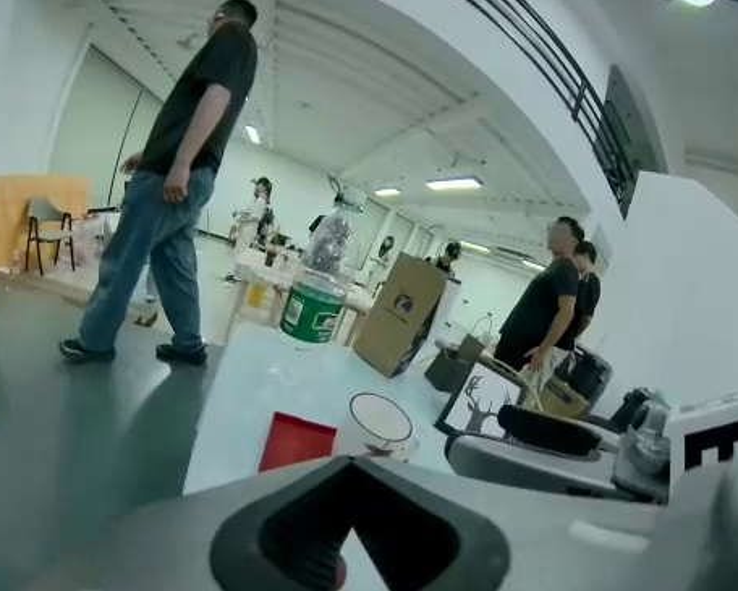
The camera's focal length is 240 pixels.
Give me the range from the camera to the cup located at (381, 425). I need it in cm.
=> Approximately 23 centimetres
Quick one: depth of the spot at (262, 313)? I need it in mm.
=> Approximately 2619 millimetres
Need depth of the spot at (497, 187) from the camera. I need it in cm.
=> Approximately 315 centimetres
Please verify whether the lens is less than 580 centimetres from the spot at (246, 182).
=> Yes
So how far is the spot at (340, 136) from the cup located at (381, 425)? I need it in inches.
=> Approximately 174 inches
